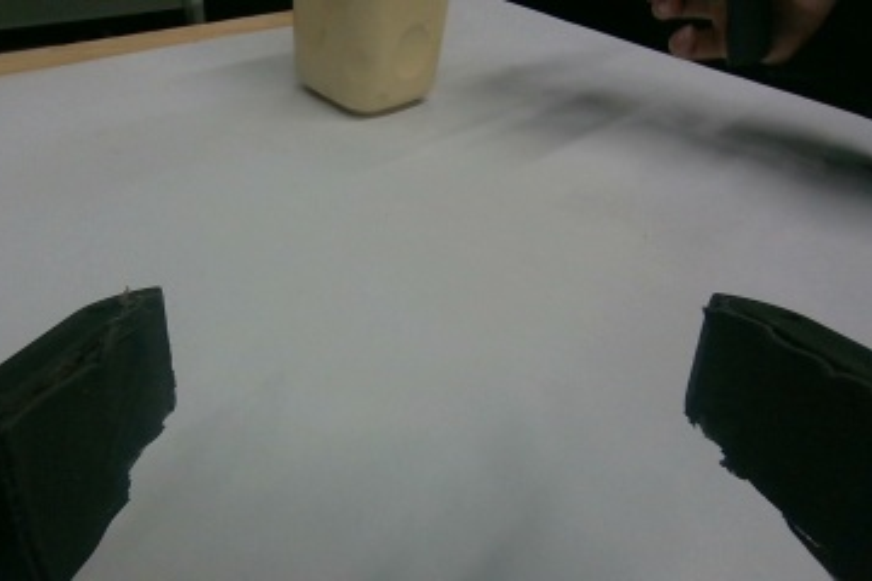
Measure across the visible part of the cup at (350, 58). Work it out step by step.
Real size ≈ 9.6 cm
Edges: (296, 58), (437, 58)
Size in the image = 437 − 296 = 141 px
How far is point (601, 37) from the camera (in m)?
0.56
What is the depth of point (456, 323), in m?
0.22
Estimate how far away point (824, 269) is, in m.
0.28
